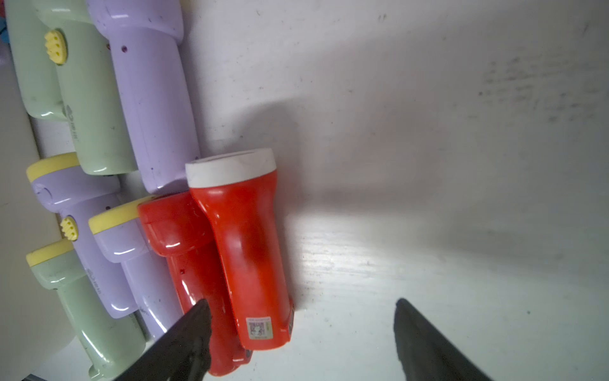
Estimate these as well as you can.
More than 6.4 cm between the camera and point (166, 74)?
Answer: Yes.
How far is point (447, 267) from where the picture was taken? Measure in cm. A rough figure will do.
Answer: 12 cm.
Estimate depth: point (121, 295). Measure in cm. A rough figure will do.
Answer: 16 cm.
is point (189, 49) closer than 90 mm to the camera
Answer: No.
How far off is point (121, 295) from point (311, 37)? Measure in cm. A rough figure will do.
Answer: 21 cm.
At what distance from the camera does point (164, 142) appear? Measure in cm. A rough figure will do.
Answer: 12 cm.
